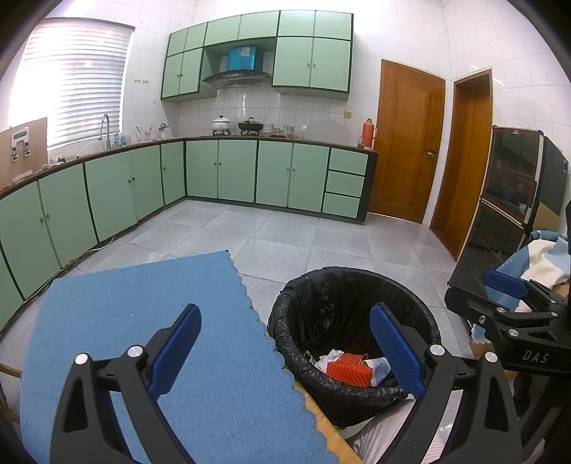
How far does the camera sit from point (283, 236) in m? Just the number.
1.78
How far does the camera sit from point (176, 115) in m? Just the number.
2.37
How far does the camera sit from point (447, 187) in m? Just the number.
2.02
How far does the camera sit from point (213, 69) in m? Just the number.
1.96
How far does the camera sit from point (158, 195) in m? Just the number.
1.94
